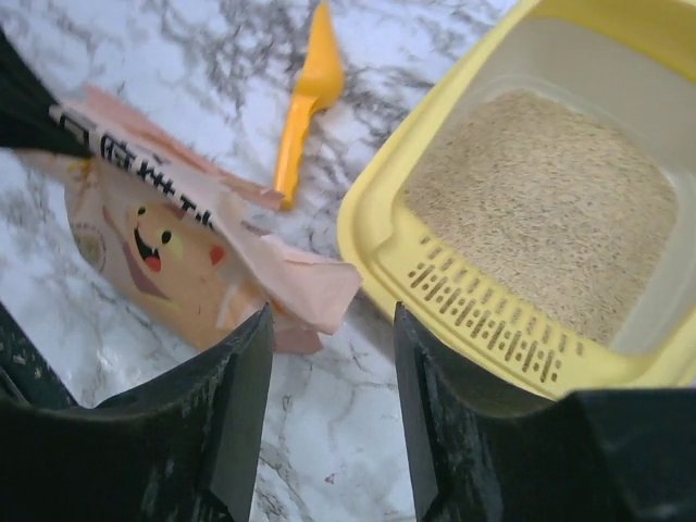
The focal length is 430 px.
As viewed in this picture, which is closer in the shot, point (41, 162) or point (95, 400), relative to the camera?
point (41, 162)

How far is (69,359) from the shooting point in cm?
36.3

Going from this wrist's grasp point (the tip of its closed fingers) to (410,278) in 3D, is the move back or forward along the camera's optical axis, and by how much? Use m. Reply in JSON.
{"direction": "forward", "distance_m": 0.153}

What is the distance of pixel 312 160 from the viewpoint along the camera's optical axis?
0.441 m

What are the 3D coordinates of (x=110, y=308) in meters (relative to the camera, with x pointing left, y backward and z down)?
(0.215, -0.379, 0.040)

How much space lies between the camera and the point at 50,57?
1.557 ft

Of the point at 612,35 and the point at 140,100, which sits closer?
the point at 612,35

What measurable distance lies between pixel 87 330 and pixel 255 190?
0.652ft

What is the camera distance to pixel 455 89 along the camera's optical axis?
0.316 m

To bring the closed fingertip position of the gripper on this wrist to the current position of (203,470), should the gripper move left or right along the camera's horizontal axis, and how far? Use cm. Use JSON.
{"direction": "left", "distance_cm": 2.1}

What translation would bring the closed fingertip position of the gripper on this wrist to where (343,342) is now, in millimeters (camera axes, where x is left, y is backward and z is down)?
(1, -229, 50)

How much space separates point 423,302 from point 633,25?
0.324 metres

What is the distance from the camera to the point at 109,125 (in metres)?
0.243

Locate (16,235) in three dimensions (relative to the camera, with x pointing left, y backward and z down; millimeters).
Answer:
(317, -400, -26)

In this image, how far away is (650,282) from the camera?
1.306ft

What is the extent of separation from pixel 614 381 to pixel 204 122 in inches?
17.19

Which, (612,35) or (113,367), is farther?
(612,35)

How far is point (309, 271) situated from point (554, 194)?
0.283 m

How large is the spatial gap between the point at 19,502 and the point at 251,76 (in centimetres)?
50.1

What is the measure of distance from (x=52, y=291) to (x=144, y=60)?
0.275 metres

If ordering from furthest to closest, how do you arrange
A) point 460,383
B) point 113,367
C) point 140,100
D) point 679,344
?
point 140,100 > point 113,367 > point 679,344 > point 460,383

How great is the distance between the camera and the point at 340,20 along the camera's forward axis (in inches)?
20.18

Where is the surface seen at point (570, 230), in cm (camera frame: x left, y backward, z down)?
(-20.6, -39.9, -3.1)

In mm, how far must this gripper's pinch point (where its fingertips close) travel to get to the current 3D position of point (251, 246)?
95

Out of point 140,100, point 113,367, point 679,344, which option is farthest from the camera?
point 140,100

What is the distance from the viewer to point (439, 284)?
1.005 ft

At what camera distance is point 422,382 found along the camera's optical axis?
92mm
